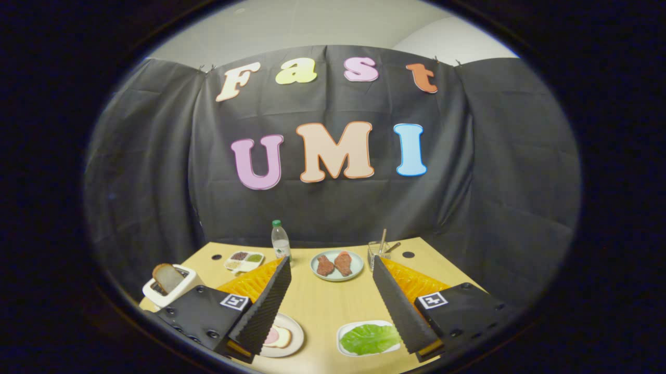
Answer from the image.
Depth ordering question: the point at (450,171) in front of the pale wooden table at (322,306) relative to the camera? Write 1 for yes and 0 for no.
0
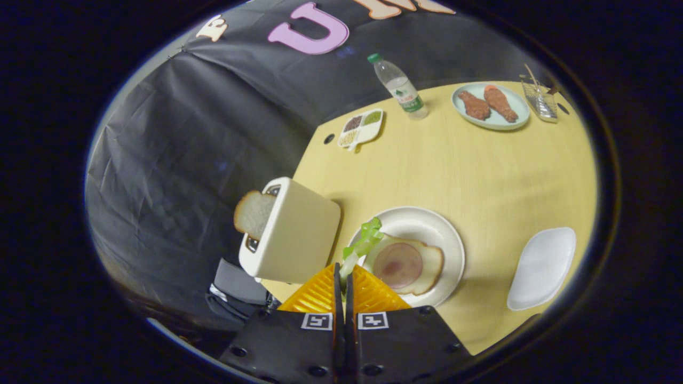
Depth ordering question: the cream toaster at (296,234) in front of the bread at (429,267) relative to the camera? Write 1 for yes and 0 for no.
0
